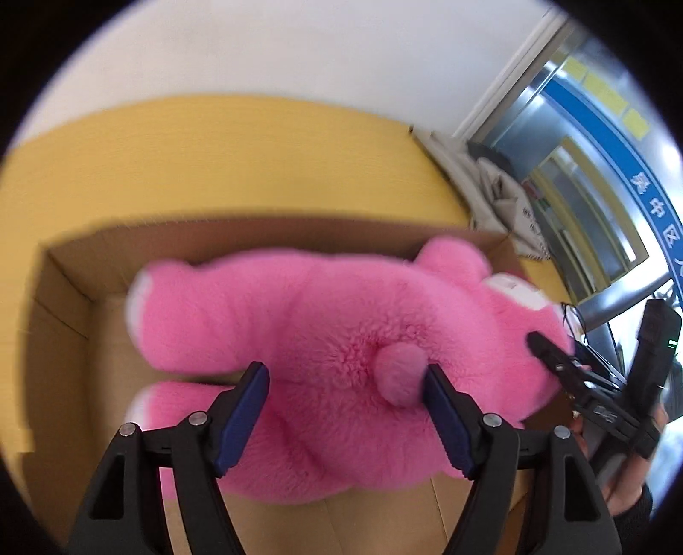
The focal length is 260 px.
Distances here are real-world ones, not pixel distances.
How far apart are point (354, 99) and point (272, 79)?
0.20 metres

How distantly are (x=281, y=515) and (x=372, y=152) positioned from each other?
501 millimetres

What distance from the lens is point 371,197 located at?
34.1cm

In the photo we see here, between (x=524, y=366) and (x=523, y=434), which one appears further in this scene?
(x=524, y=366)

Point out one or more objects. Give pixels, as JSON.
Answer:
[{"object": "big pink plush bear", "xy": [324, 324]}, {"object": "open cardboard box", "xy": [64, 290]}]

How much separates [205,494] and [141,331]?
12.5 cm

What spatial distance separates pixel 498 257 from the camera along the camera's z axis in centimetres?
26.8

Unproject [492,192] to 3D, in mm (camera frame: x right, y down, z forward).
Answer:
(285, -195, 413)

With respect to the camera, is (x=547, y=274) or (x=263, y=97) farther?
(x=547, y=274)

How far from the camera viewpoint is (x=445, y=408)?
8.4cm

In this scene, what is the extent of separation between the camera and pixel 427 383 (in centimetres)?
10.4

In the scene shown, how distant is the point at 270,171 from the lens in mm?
297

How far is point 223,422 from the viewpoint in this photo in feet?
0.23

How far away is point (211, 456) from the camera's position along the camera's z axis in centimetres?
5.8

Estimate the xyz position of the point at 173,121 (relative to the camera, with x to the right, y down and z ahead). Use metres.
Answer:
(-0.271, -0.276, 0.282)

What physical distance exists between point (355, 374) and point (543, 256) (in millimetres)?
598

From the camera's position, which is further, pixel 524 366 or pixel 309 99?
pixel 309 99

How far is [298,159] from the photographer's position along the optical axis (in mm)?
327
